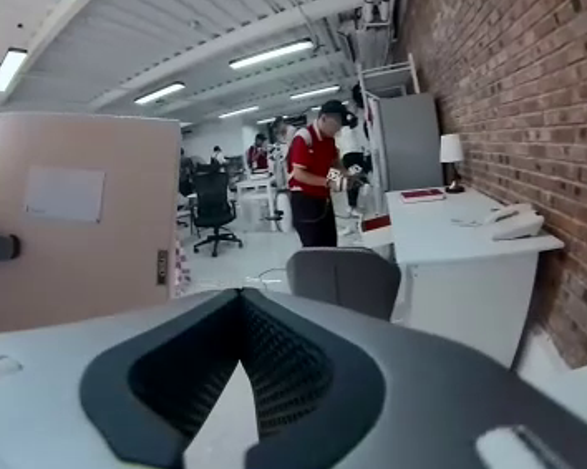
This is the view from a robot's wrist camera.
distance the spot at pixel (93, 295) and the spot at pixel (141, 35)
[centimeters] About 344 centimeters
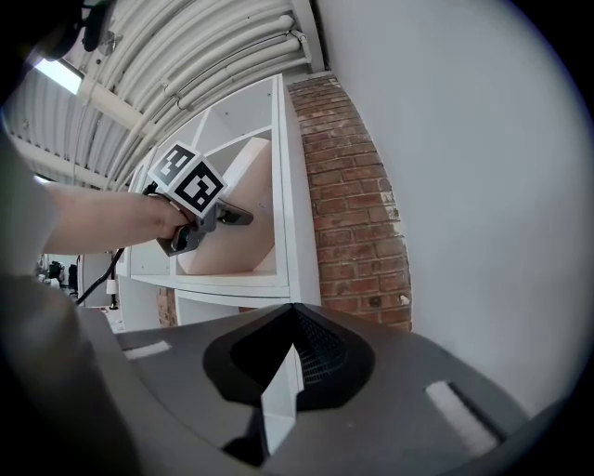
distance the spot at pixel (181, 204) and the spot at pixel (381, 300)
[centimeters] About 57 centimeters
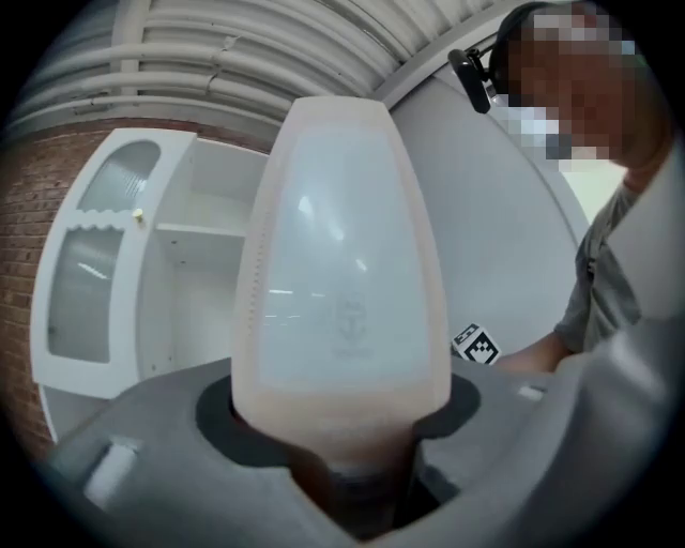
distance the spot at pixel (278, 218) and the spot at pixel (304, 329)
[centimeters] About 6 centimeters
